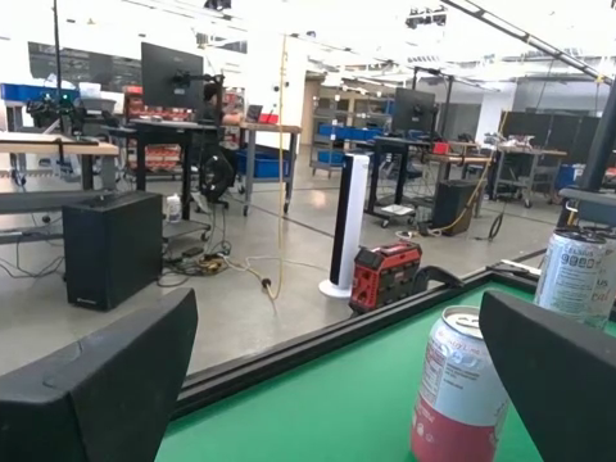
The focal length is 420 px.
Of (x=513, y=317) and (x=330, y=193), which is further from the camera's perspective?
(x=330, y=193)

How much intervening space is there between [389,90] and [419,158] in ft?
5.367

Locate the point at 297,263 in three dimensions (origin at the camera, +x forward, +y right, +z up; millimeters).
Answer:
(2933, -79, -231)

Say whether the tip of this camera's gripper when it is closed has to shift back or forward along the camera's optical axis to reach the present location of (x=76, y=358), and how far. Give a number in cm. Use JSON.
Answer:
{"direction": "back", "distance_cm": 4.3}

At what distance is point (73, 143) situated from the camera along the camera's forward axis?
2206 millimetres

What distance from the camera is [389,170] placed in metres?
4.428

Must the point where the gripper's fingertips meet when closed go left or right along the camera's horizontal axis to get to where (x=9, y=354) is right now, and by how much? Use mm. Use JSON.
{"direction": "left", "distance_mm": 1212}

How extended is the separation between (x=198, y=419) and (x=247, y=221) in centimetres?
351.8

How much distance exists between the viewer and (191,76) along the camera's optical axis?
9.679ft

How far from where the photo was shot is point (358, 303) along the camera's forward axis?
234.5 cm

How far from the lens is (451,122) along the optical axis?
5.164 m

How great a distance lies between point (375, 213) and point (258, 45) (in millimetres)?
2406

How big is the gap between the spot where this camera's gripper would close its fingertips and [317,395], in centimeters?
30.8

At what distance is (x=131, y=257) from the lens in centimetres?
218.8

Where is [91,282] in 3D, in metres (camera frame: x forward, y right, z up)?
(2.029, -1.071, -0.257)

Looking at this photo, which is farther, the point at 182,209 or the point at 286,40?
the point at 286,40

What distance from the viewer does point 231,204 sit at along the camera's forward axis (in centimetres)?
420.1

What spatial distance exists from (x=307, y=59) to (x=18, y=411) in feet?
17.901

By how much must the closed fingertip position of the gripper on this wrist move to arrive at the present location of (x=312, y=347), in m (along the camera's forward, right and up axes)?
(0.337, -0.004, -0.105)

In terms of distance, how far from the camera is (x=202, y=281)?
2.507m

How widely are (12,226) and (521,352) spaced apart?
10.520 ft

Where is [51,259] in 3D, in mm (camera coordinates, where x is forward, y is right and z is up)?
(2570, -1610, -181)

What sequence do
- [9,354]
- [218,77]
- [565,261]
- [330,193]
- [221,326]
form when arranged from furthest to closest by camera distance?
[330,193] > [218,77] > [221,326] > [9,354] > [565,261]

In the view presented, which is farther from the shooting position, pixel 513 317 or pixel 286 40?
pixel 286 40

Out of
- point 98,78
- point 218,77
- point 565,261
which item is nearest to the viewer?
point 565,261

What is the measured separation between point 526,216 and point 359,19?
3036mm

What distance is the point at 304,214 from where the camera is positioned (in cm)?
422.0
